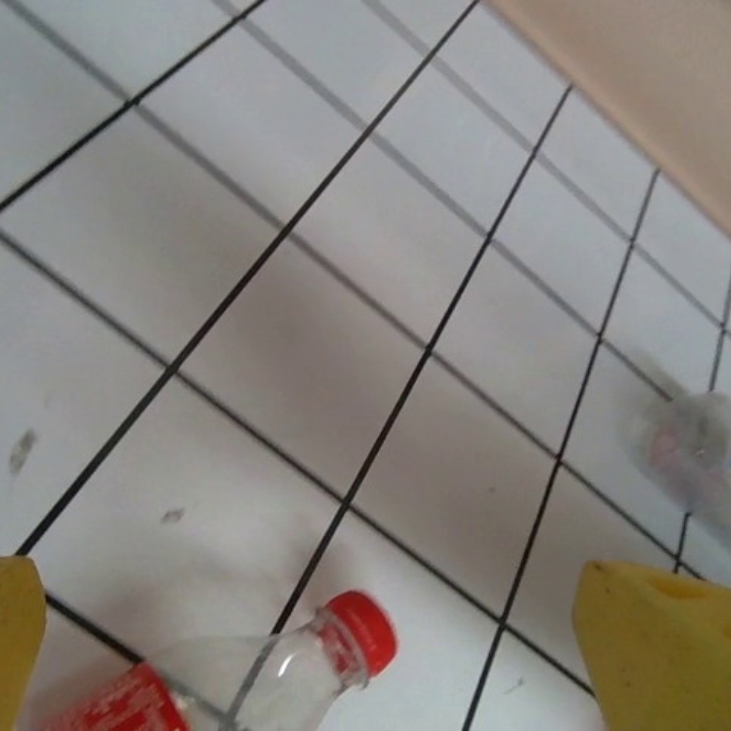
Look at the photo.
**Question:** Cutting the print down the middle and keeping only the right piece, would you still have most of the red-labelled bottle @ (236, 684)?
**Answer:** no

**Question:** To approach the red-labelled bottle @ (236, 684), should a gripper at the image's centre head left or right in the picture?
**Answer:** left

